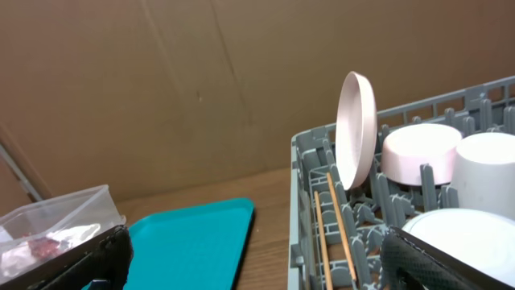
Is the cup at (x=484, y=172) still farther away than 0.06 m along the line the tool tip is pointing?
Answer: Yes
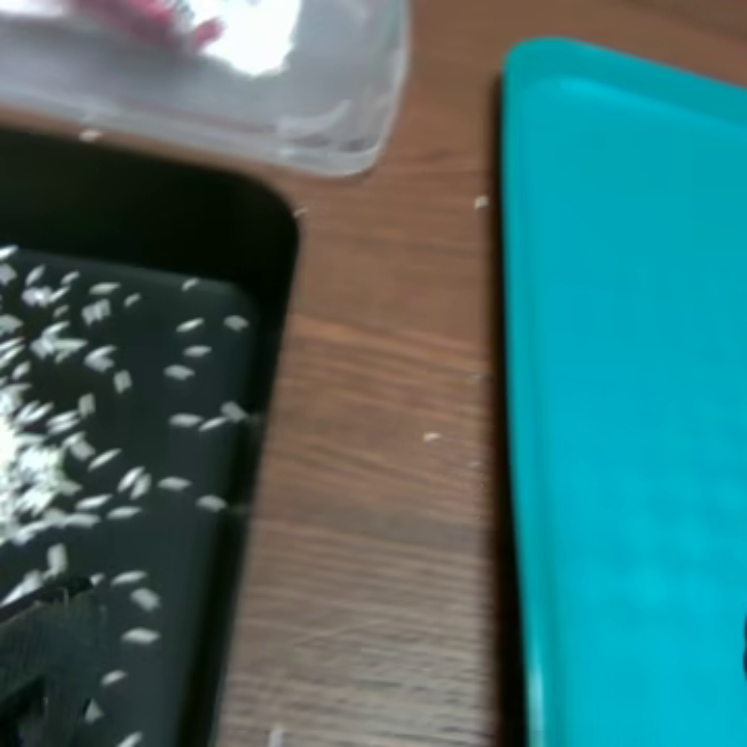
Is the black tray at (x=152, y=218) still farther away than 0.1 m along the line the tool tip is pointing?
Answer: Yes
